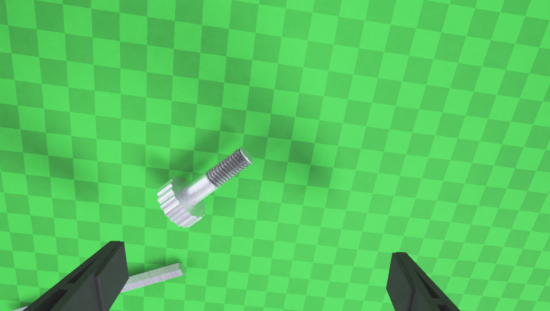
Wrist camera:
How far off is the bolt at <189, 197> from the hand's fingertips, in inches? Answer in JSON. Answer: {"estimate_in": 1.4}
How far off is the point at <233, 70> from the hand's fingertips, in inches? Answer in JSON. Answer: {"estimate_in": 2.8}
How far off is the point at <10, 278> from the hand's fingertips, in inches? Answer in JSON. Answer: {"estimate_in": 4.7}
